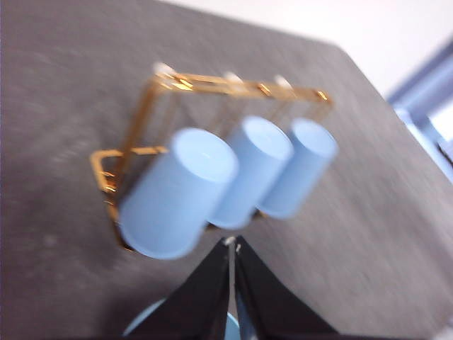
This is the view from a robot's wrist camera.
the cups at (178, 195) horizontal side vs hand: left
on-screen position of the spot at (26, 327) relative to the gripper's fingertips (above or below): below
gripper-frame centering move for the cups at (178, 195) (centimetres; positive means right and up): [-4, -4]
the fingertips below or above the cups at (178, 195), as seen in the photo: below
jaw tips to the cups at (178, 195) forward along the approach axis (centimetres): 13
